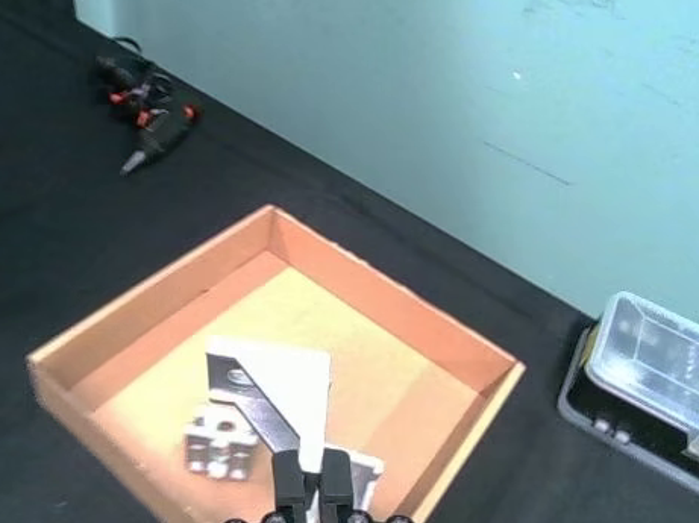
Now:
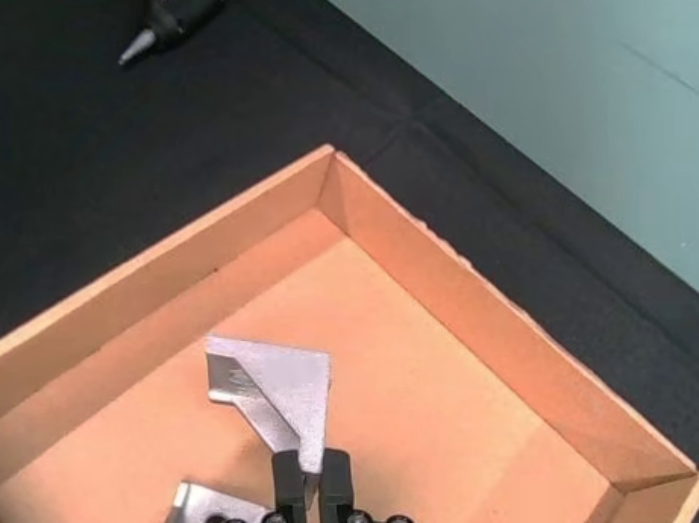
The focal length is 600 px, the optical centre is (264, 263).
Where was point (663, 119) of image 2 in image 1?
[517, 186]
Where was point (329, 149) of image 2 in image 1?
[271, 207]
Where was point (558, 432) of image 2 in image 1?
[441, 367]
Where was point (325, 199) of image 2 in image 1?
[272, 243]
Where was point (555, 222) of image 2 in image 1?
[429, 247]
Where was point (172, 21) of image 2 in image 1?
[156, 144]
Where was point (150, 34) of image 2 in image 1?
[143, 153]
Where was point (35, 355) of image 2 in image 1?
[102, 335]
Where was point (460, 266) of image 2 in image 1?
[360, 266]
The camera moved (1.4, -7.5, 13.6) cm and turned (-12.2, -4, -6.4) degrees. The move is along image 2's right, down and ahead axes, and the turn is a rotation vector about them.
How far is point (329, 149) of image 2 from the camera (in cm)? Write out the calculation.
Same point in image 1: (271, 207)
Lens distortion: small
With the camera's turn undone = (271, 207) rotated by (12.2, 4, 6.4) degrees = (328, 77)
Shift in y = 77 − 149 = -72 px
Pixels from centre = 77 − 263 = -186 px
Depth = (focal length × move down − pixels from centre × move ahead) ÷ shift = (600 × (-7.5) − (-186) × 13.6) ÷ (-72) = (-4500 − (-2529.6)) ÷ (-72) = -1970.4 ÷ (-72) = 27.4 cm
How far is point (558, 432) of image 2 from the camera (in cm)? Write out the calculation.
Same point in image 1: (441, 367)
Lens distortion: small
With the camera's turn undone = (441, 367) rotated by (12.2, 4, 6.4) degrees = (478, 261)
Shift in y = 261 − 432 = -171 px
Pixels from centre = 261 − 263 = -2 px
Depth = (focal length × move down − pixels from centre × move ahead) ÷ shift = (600 × (-7.5) − (-2) × 13.6) ÷ (-171) = (-4500 − (-27.2)) ÷ (-171) = -4472.8 ÷ (-171) = 26.2 cm
